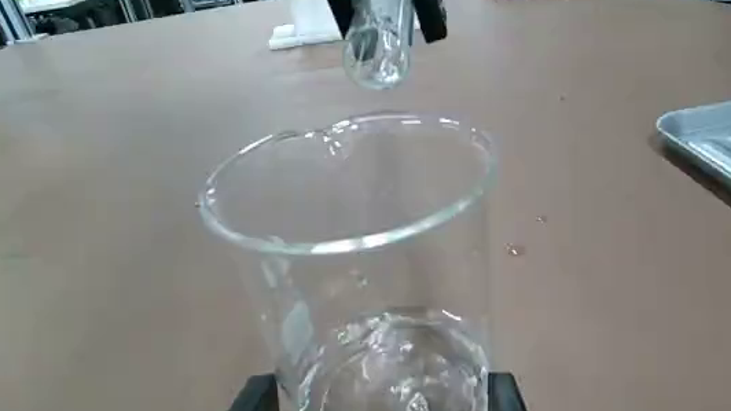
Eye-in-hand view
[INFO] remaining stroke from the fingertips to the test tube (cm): 6.3
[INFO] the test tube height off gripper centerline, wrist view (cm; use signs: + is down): -11.2
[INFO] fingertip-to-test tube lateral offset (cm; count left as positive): 0.6
